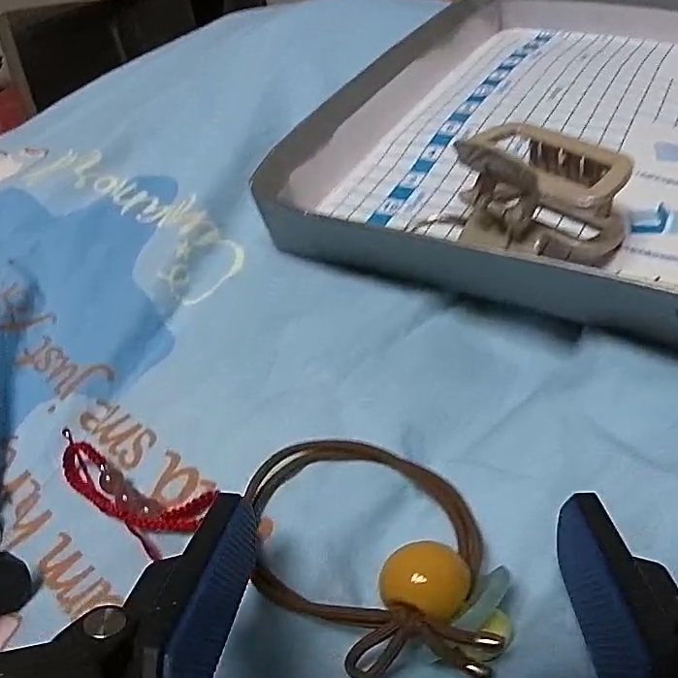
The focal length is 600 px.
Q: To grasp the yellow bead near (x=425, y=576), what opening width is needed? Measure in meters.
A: about 0.017 m
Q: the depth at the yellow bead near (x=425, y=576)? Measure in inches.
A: about 4.2 in
